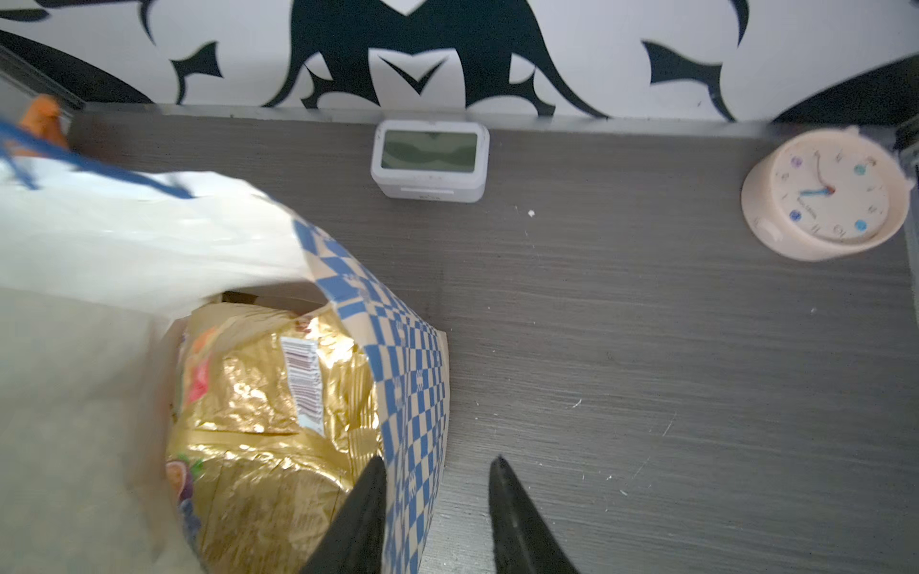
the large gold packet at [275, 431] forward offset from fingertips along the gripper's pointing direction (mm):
74
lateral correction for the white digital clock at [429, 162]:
left
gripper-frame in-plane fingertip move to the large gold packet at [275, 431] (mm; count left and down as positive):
(103, 70)
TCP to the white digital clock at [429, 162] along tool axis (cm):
32.8
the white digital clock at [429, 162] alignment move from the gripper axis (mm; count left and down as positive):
(22, -44)
